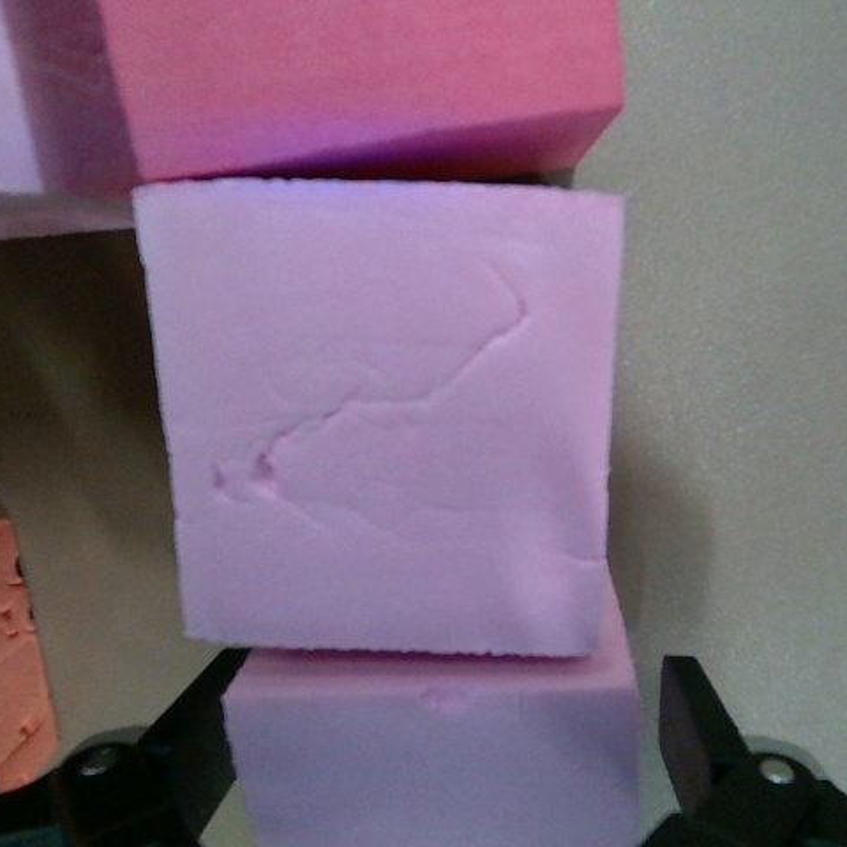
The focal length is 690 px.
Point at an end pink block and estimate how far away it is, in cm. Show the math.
Pixel: (360, 750)
Edges: (240, 781), (638, 718)
Span in the image = √((638 − 240)² + (781 − 718)²) = 403 px
Actual span ≈ 5.9 cm
Depth = focal length × actual span / span in the image = 690 × 5.9 / 403 = 10.1 cm
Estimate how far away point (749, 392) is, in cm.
14.4
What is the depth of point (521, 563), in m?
0.092
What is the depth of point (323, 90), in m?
0.076
